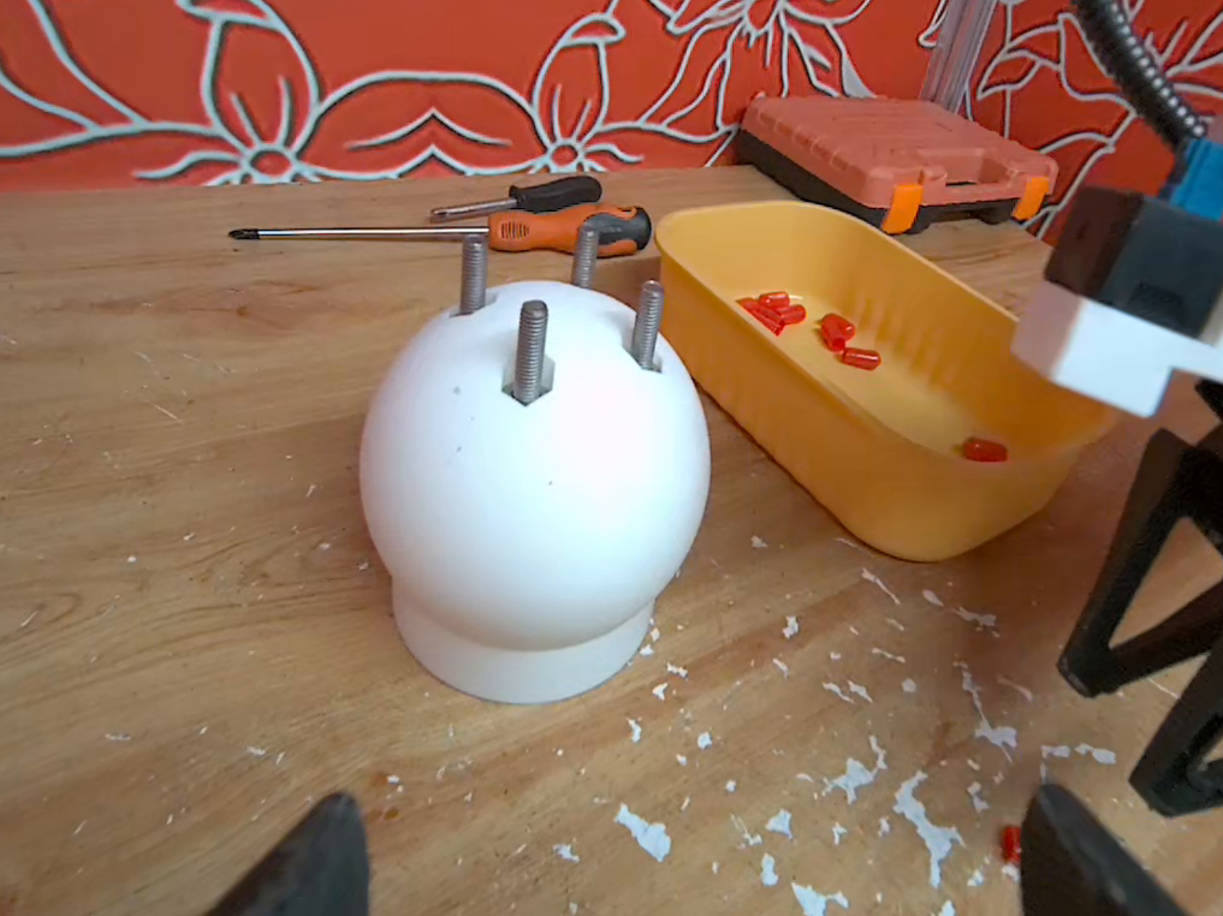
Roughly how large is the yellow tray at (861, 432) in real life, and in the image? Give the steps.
True size ≈ 24.7 cm
Opposite edges: (703, 209), (1028, 516)
Size in pixels = √((1028 - 703)² + (516 - 209)²) = 447 px
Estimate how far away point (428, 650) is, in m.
0.272
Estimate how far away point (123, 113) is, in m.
0.509
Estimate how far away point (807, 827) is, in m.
0.260
